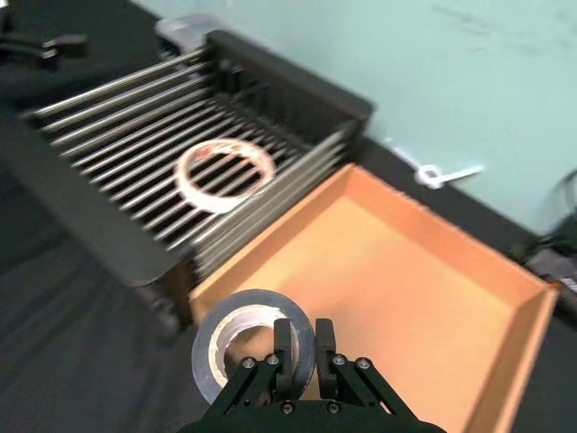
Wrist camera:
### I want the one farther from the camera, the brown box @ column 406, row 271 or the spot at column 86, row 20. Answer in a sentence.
Of the brown box @ column 406, row 271 and the spot at column 86, row 20, the one sitting further away is the spot at column 86, row 20.

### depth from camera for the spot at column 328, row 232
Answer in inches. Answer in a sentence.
The spot at column 328, row 232 lies at roughly 13.3 inches from the camera.

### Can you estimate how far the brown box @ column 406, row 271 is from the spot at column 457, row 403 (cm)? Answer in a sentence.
The estimated distance from the brown box @ column 406, row 271 to the spot at column 457, row 403 is 11.0 centimeters.

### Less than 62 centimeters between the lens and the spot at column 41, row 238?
yep

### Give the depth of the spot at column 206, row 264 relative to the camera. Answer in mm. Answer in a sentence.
From the viewpoint of this photo, the spot at column 206, row 264 is 241 millimeters away.

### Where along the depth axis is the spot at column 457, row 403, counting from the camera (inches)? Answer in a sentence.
The spot at column 457, row 403 sits 9.8 inches from the camera.

